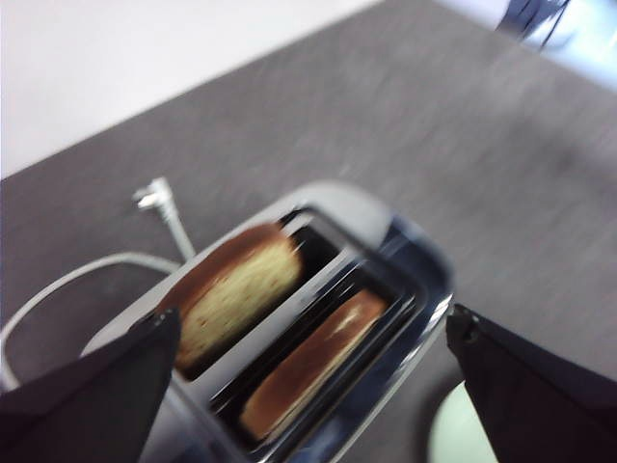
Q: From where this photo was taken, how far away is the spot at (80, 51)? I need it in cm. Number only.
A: 53.0
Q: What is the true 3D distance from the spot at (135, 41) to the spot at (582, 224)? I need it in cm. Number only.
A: 63.3
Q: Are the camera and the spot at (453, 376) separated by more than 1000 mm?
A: nope
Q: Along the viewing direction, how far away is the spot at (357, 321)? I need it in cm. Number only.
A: 27.5
